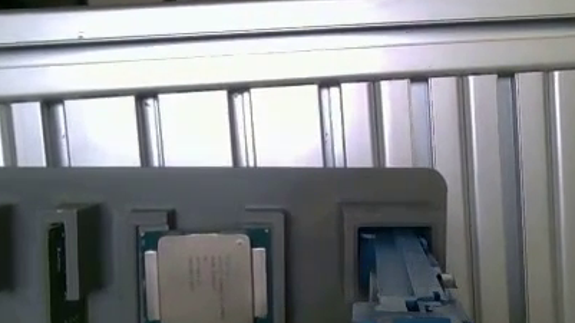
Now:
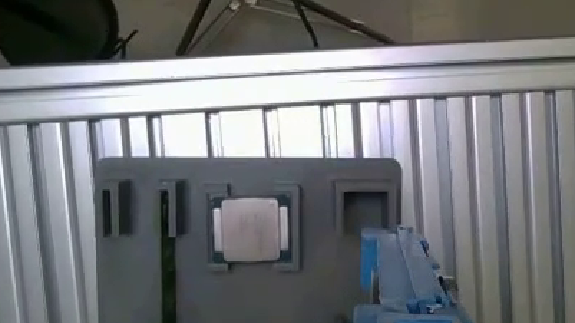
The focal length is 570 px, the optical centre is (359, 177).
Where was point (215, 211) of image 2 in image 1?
[149, 255]
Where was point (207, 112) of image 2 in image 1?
[139, 96]
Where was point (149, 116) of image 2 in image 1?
[47, 102]
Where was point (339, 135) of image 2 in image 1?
[348, 132]
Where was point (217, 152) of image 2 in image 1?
[157, 159]
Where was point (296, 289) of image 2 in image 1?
out of view
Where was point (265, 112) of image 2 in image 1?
[233, 96]
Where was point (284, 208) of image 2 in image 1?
[261, 251]
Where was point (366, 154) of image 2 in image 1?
[390, 161]
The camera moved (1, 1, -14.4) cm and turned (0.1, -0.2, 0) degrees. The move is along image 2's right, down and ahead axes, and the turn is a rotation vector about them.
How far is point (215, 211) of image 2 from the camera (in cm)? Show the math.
In image 1: (149, 255)
Lens distortion: small
Corrected for the turn = (149, 255) rotated by (-0.1, 0.2, 0) degrees = (151, 256)
Shift in x = 151 - 215 = -64 px
Pixels from centre = 151 - 359 = -208 px
Depth = (focal length * move right - pixels from centre * move ahead) / shift = (570 * 1 - (-208) * (-14.4)) / (-64) = (570 - 2995.2) / (-64) = -2425.2 / (-64) = 37.9 cm
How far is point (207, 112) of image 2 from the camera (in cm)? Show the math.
In image 1: (139, 96)
Lens distortion: small
Corrected for the turn = (139, 96) rotated by (-0.1, 0.2, 0) degrees = (141, 97)
Shift in x = 141 - 207 = -66 px
Pixels from centre = 141 - 359 = -218 px
Depth = (focal length * move right - pixels from centre * move ahead) / shift = (570 * 1 - (-218) * (-14.4)) / (-66) = (570 - 3139.2) / (-66) = -2569.2 / (-66) = 38.9 cm
